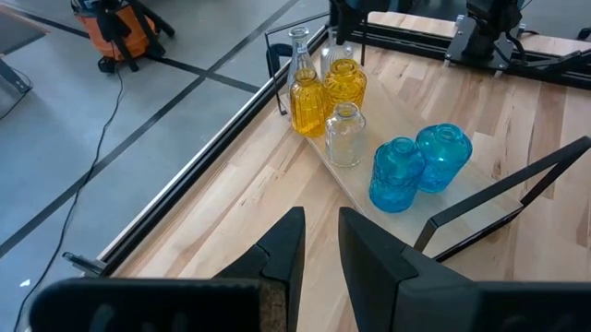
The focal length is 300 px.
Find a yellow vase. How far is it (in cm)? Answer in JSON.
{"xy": [310, 112], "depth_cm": 49.0}
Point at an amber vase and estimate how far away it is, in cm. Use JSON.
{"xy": [345, 79], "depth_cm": 47.2}
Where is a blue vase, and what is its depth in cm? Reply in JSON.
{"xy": [399, 160], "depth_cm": 35.5}
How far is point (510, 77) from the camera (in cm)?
63.8
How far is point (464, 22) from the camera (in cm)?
73.4
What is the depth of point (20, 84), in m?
2.280
